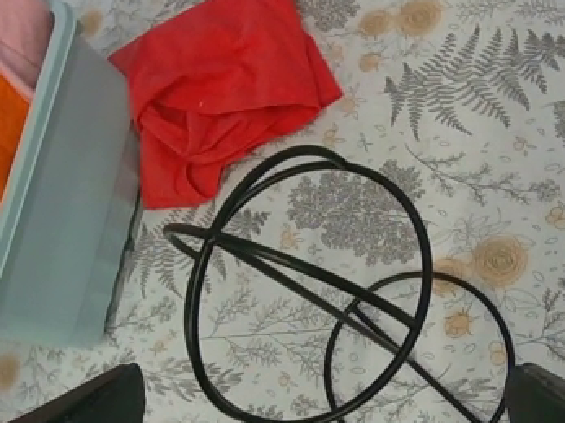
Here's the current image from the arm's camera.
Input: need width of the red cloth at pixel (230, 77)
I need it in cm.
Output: Something like 18.1 centimeters.
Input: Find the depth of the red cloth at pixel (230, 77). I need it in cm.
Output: It's roughly 57.6 centimeters from the lens.
